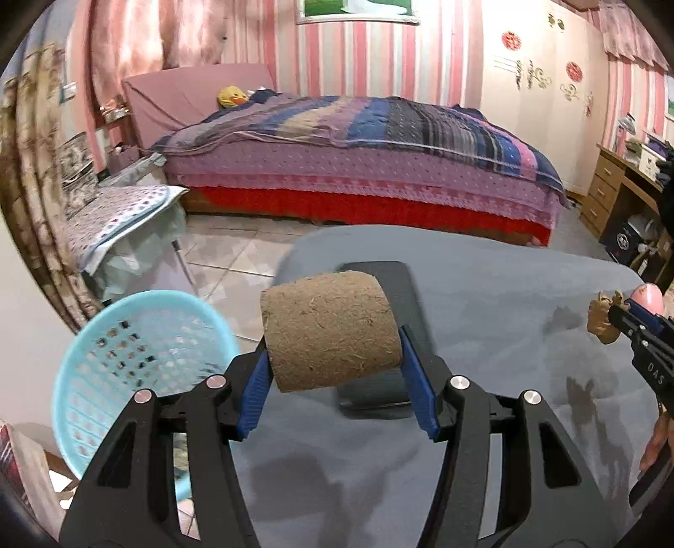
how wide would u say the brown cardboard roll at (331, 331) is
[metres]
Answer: approx. 0.053 metres
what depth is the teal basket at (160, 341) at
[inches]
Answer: approx. 11.4 inches
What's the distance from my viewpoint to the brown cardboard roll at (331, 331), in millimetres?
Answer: approx. 101 millimetres
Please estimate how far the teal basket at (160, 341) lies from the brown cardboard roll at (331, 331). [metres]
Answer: approx. 0.316 metres
